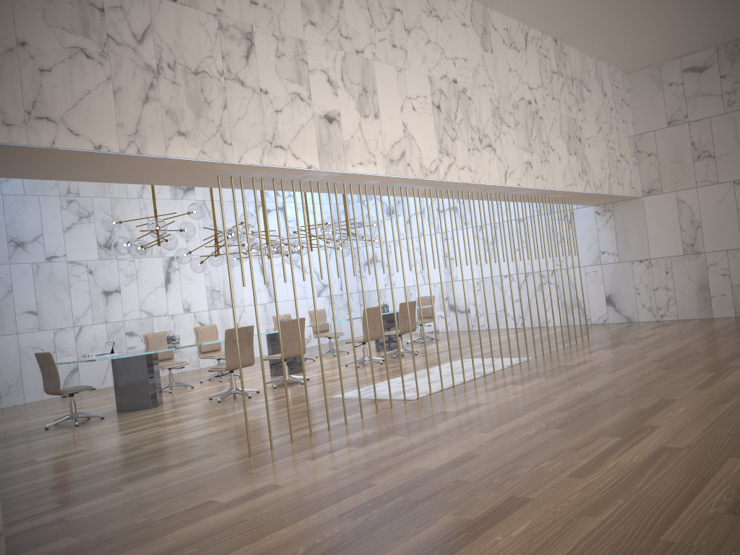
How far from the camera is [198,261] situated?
1083 cm

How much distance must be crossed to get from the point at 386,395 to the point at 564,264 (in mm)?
7676

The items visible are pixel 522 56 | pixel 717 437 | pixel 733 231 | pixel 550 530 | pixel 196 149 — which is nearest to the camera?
pixel 550 530

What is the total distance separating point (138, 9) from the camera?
4.83 meters

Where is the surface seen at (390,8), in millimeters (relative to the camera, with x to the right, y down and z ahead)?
(231, -3021, 7193)

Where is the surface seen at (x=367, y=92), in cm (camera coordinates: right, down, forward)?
(-3, -195, 674)

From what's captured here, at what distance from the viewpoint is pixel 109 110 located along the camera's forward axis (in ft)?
15.0

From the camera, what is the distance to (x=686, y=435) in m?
4.63

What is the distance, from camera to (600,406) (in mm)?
5874

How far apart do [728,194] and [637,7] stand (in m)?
4.30

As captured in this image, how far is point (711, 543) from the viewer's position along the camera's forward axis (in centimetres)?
290

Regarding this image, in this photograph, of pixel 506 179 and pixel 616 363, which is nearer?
pixel 616 363

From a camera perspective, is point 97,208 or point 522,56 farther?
point 97,208

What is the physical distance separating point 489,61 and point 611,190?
421 cm

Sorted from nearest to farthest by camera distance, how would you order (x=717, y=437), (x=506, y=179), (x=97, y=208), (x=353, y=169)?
(x=717, y=437) < (x=353, y=169) < (x=506, y=179) < (x=97, y=208)

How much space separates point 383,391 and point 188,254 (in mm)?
4389

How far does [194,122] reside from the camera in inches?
201

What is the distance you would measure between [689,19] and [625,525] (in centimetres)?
969

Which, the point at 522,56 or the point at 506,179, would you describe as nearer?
the point at 506,179

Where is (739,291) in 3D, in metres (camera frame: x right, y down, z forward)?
(6.81, 0.26, 11.81)

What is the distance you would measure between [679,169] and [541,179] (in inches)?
175

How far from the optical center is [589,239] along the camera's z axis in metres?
13.6

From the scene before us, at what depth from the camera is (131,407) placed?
354 inches
